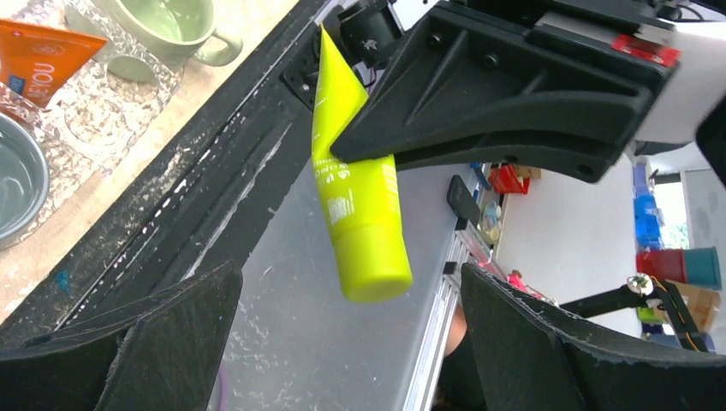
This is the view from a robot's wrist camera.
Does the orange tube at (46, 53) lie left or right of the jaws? Easy: left.
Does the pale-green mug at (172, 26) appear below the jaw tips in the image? No.
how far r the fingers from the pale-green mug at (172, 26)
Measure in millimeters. 372 millimeters from the fingertips.
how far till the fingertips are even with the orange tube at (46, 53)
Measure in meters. Close to 0.127 meters.
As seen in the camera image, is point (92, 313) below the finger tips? Yes.
